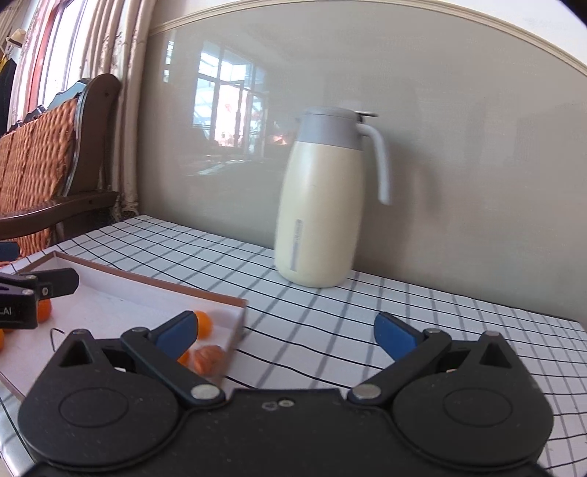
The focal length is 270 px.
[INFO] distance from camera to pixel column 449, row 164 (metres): 0.418
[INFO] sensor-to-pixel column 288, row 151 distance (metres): 0.525
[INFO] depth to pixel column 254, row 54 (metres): 0.481
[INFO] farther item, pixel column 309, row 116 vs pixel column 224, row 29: pixel column 224, row 29
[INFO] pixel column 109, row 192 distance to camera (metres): 0.618
